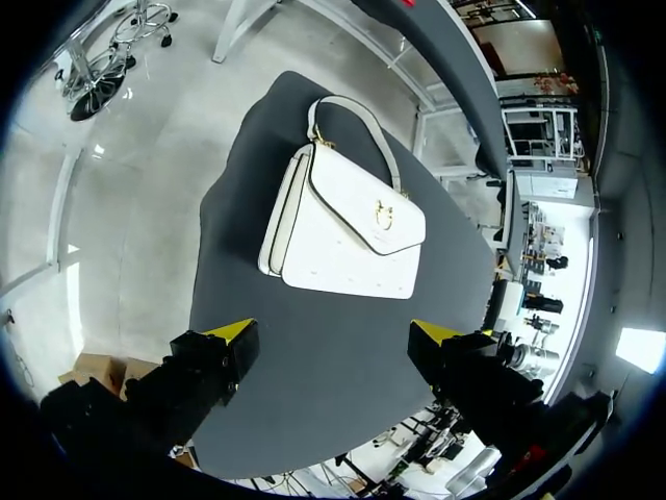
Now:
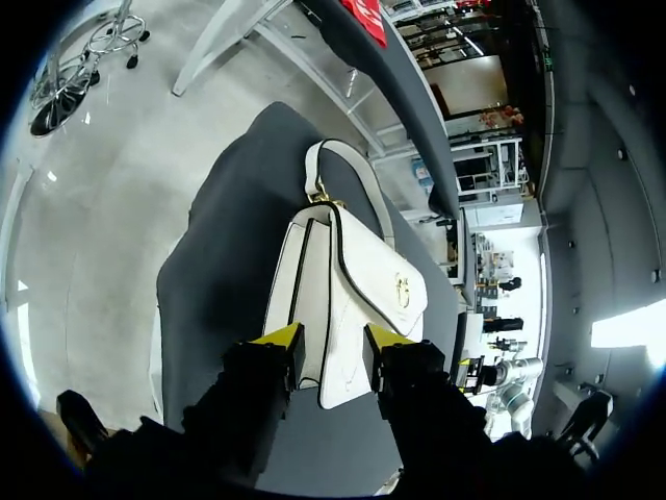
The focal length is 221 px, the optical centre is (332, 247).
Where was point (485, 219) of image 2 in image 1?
[539, 188]
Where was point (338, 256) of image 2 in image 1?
[308, 177]
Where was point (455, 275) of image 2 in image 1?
[500, 239]
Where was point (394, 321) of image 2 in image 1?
[367, 237]
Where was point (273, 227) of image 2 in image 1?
[282, 164]
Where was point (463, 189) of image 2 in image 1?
[518, 153]
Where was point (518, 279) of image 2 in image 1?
[565, 259]
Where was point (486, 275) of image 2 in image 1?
[535, 248]
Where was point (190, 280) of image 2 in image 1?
[219, 197]
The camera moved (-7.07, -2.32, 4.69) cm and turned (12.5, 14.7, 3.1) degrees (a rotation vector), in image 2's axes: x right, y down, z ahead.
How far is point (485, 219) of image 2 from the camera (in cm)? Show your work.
Same point in image 1: (539, 188)
Lens distortion: too large to triangulate
Depth by eye ≈ 424.6 cm
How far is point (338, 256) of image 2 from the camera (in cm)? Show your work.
Same point in image 1: (308, 177)
Lens distortion: small
Without the rotation = (308, 177) rotated by (-12.5, -14.7, -3.1) degrees = (247, 228)
Disparity in x = 247 - 338 = -91 px
Pixels from centre = 247 - 332 = -85 px
Depth = (focal length * move right - pixels from centre * move ahead) / disparity = (221 * (-7.07) - (-85) * 4.69) / (-91) = (-1562.47 - (-398.65)) / (-91) = -1163.82 / (-91) = 12.8 cm
